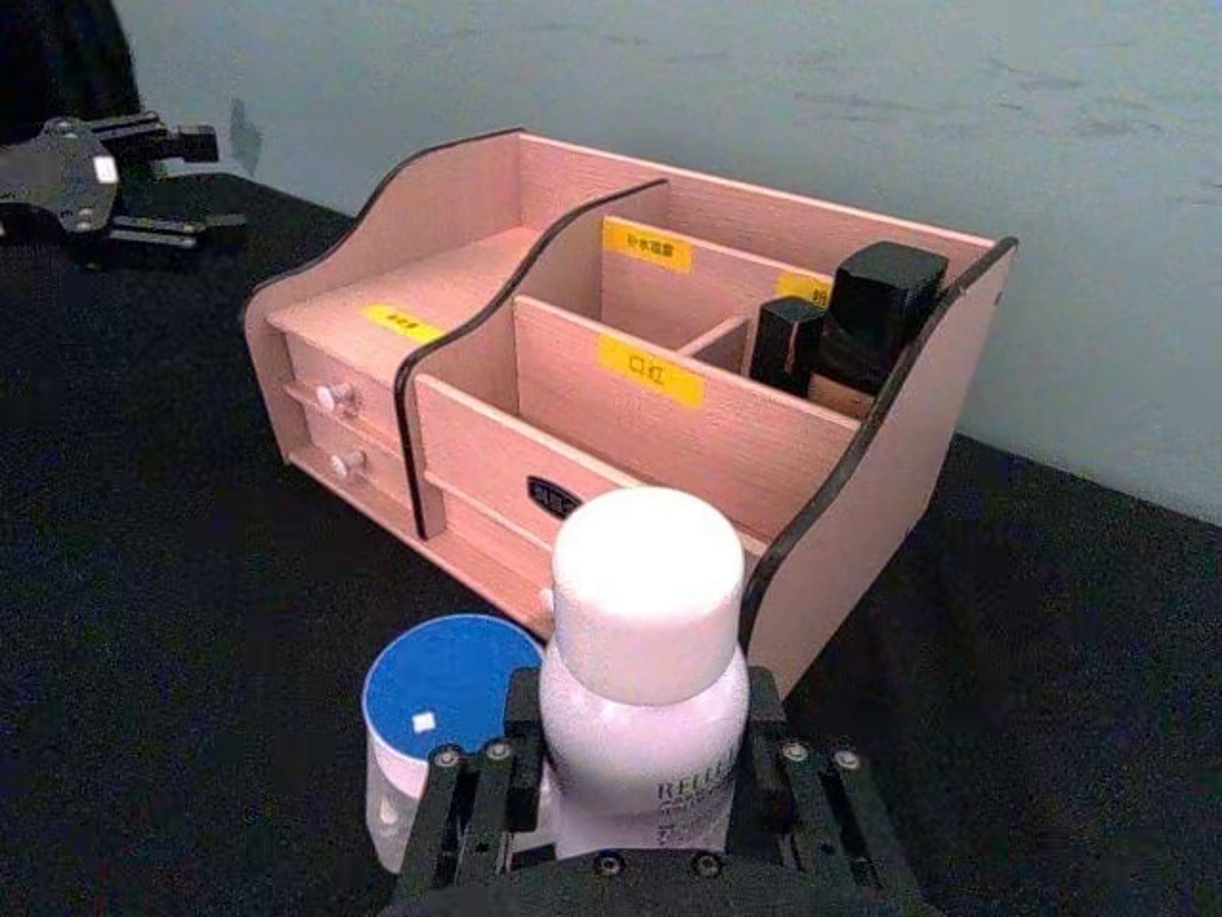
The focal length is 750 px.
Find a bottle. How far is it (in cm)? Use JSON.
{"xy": [642, 677], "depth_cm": 12.4}
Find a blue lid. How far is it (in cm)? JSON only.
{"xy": [440, 682], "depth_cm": 22.0}
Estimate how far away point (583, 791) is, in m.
0.141
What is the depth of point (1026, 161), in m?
0.361
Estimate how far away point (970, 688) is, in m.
0.287
